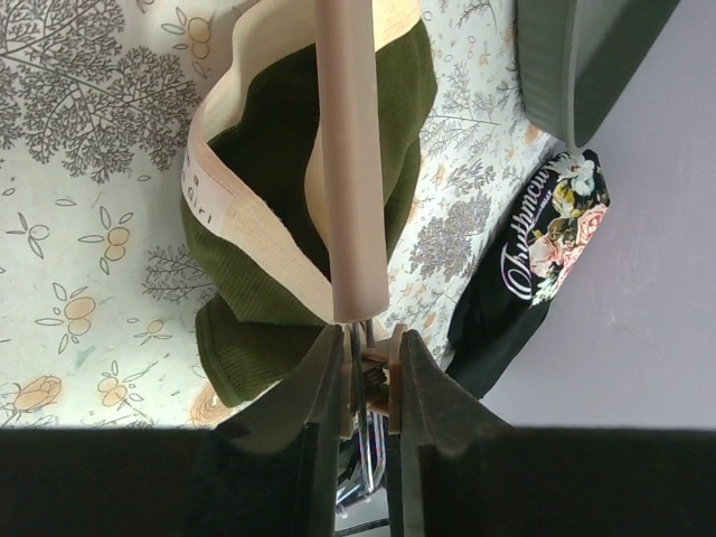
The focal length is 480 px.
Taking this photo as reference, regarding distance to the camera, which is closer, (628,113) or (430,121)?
(430,121)

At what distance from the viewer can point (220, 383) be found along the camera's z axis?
234 millimetres

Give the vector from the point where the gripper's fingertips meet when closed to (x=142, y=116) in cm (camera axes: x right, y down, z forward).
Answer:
(-9.4, -8.4, 5.6)

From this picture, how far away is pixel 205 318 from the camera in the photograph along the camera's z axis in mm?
237

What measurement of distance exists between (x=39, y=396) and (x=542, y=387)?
0.70m

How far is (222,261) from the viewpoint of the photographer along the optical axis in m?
0.21

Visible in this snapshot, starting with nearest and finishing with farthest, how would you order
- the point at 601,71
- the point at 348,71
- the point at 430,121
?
the point at 348,71 < the point at 430,121 < the point at 601,71

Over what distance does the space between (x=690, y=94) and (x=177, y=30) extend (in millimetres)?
647

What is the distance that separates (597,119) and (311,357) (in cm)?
52.6

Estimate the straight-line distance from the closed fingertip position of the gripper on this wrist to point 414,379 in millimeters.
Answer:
51

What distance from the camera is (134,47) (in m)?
0.19

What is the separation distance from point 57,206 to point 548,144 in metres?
0.56

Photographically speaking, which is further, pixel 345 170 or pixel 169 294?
pixel 169 294

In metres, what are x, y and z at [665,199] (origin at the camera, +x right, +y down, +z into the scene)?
(0.412, -0.092, 0.622)

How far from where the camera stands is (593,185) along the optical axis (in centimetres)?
60.3

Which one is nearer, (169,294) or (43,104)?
(43,104)

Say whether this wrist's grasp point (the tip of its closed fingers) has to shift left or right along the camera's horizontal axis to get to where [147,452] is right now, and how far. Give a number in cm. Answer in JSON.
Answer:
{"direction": "left", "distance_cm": 1.9}

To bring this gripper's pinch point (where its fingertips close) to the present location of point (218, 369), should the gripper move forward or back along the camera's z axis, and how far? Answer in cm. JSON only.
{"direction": "forward", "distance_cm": 8.4}

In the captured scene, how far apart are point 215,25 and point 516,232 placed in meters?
0.45

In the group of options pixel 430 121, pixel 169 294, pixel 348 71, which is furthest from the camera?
pixel 430 121

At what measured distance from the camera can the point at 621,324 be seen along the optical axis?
0.67 m

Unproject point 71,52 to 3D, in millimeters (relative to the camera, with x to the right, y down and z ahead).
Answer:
(-102, -77, 175)

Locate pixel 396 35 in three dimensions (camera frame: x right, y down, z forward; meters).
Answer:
(0.020, -0.120, 0.246)

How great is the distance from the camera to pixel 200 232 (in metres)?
0.21

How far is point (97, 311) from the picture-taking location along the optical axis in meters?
0.23

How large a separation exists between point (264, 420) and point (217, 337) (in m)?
0.16

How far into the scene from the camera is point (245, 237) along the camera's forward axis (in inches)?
7.23
